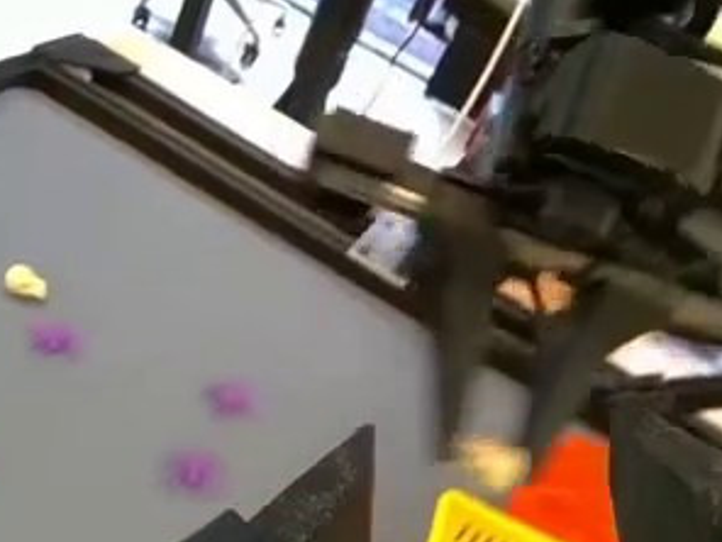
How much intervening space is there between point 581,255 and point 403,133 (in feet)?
0.251

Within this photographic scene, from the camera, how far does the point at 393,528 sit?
1.451 feet

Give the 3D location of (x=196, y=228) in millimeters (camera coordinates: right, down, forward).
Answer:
(-118, -30, 579)

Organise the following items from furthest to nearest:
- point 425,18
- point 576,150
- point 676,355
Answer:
1. point 425,18
2. point 676,355
3. point 576,150

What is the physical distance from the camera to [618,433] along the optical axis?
10.0cm

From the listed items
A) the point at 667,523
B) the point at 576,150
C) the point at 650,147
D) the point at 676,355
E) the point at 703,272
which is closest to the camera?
the point at 667,523

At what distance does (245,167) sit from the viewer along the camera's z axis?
64.8 cm

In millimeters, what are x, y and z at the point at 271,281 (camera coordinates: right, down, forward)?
(-62, 8, 567)

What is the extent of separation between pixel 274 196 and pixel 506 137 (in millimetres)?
376

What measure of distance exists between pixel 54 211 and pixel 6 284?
83 millimetres

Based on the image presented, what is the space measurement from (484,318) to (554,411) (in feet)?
0.129

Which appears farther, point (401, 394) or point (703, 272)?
point (401, 394)

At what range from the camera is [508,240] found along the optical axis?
0.254m

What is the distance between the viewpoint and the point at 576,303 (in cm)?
28.0

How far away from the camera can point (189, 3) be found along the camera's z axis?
2.266m

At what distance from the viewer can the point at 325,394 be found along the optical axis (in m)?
0.502

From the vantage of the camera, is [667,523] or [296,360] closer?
[667,523]

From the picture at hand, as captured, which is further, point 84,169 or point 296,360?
point 84,169

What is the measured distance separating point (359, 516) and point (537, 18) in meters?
0.248

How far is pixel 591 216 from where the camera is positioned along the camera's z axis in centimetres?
25.9

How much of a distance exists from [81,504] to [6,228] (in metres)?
0.203

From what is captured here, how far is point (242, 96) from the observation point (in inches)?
29.77

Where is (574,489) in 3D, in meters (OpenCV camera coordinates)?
(0.137, 0.140, 0.492)
